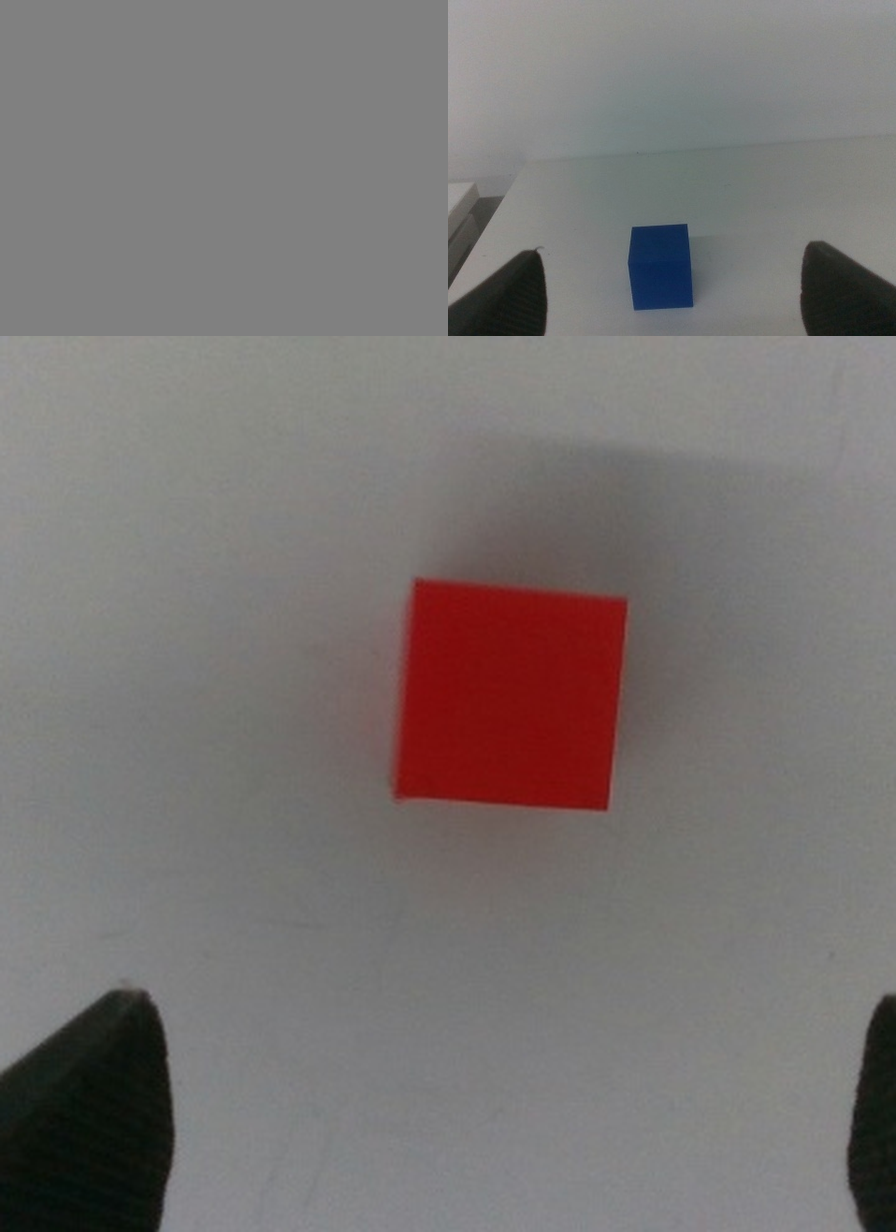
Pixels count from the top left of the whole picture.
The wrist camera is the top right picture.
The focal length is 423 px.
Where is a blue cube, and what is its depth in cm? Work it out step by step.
Position in the image: (662, 267)
Edge pixels: (657, 226), (662, 308)
Size in the image = √((662 - 657)² + (308 - 226)²) = 82 px
Physical size ≈ 6.9 cm
Distance from the camera = focal length × physical size / size in the image = 423 × 6.9 / 82 = 35.6 cm
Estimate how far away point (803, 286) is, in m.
0.117
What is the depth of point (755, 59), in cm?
57.5
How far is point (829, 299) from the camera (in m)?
0.101
